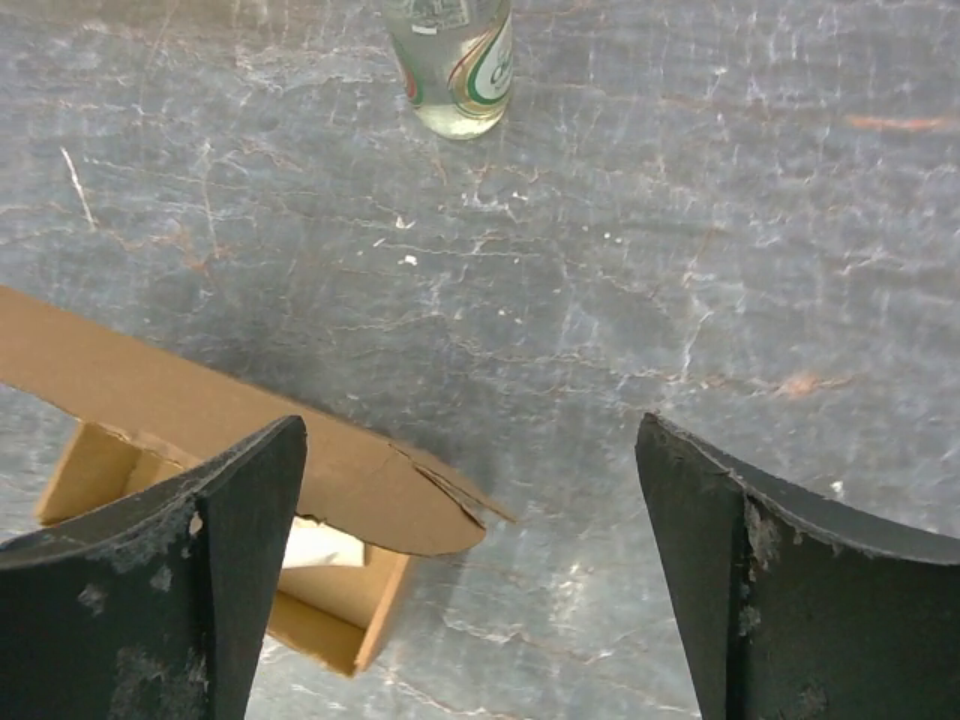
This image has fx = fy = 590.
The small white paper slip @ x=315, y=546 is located 197 mm from the end effector's fingertips.
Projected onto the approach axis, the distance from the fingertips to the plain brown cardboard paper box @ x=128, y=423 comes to 21 mm.
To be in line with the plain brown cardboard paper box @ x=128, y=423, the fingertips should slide 107 mm left.
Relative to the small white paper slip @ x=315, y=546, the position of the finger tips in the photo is higher.
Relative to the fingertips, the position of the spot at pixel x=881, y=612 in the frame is lower.
